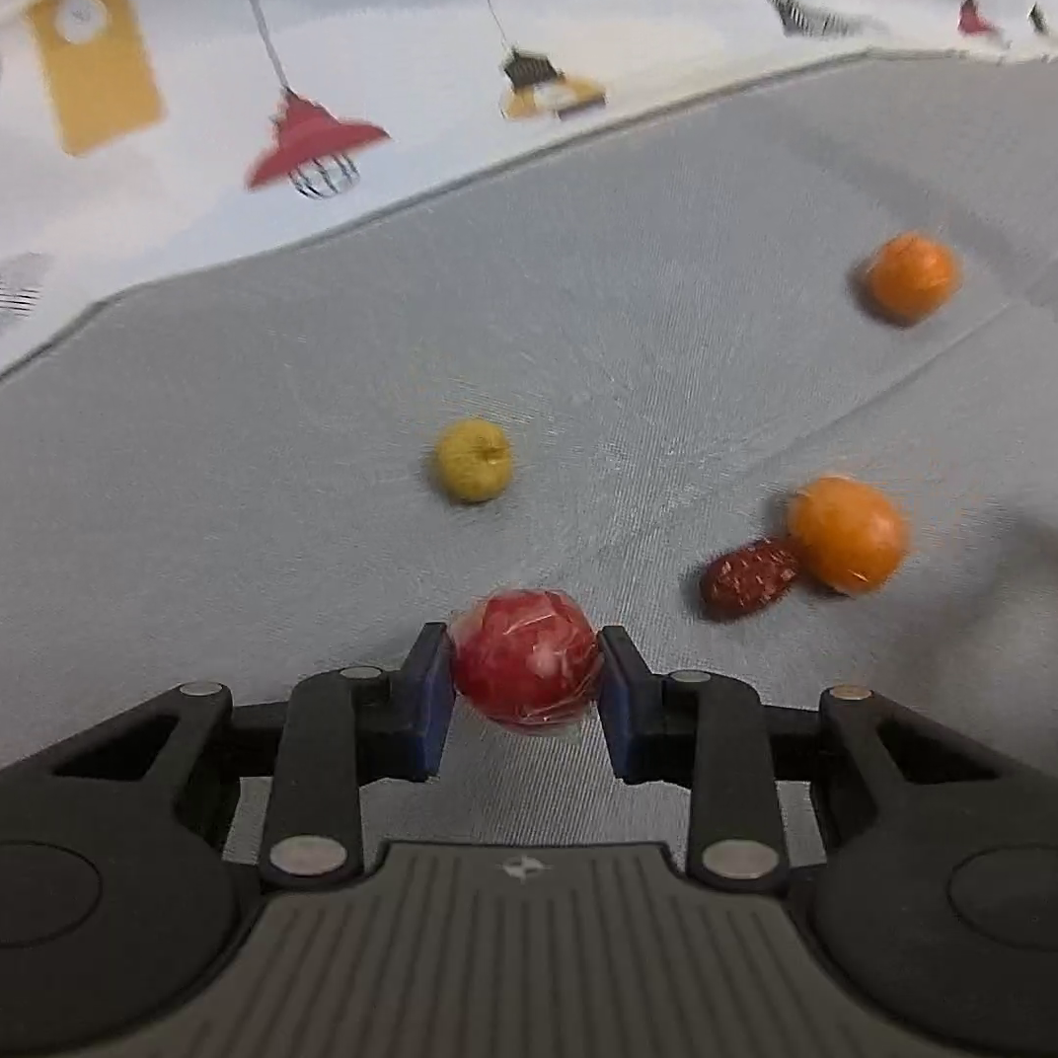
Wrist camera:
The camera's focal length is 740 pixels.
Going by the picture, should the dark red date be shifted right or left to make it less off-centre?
left
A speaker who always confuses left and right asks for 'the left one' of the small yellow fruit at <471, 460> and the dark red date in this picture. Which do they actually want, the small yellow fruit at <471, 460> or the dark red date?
the dark red date
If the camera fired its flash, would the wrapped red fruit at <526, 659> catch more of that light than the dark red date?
yes
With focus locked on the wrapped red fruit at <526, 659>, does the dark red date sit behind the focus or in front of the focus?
behind the focus
